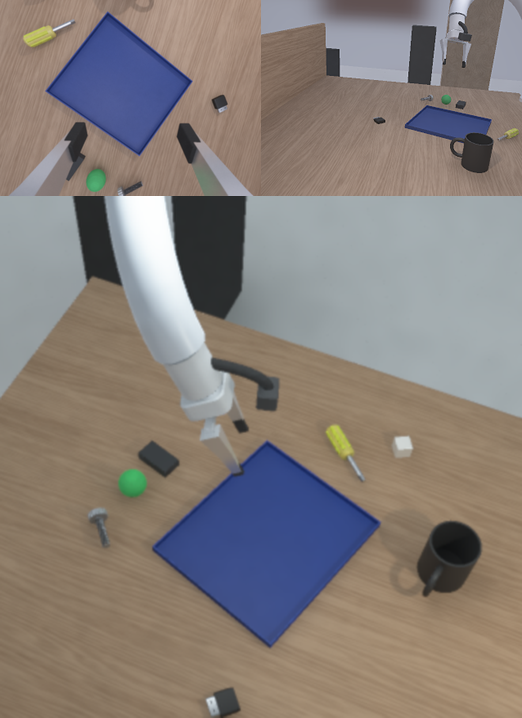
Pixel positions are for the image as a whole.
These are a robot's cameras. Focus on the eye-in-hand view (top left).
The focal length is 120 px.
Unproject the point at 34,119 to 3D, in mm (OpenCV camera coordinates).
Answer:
(-216, 48, 278)

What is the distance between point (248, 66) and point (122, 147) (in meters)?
0.405

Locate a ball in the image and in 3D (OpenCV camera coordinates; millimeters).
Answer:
(96, 180), at (-72, 172, 258)

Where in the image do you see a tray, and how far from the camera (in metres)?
[120,84], 0.296 metres

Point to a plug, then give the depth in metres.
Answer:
(220, 103), 0.318 metres

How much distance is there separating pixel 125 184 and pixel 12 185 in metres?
0.255

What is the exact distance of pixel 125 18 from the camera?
297 mm

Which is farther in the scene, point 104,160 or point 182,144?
point 104,160

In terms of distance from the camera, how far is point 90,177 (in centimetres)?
26.1

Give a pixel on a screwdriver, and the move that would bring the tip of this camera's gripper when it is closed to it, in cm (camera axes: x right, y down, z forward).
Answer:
(44, 34), offset (-17.9, -15.5, 16.3)

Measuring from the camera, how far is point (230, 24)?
32.9 cm

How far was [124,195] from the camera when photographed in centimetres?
28.4

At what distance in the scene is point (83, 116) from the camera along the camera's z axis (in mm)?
277

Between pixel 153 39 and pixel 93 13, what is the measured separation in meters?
0.152

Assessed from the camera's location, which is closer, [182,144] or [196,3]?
[182,144]

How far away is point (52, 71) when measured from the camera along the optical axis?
280 mm

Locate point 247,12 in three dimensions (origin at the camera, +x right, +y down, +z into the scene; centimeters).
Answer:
(31.6, -23.3, 33.4)

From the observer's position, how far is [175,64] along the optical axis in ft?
1.030

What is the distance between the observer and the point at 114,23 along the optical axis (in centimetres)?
29.1

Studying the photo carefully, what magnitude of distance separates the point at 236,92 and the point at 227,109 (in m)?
0.053

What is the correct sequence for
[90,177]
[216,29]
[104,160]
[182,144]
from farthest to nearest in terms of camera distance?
[216,29] > [104,160] > [90,177] > [182,144]

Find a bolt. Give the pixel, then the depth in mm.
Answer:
[131, 189], 288 mm
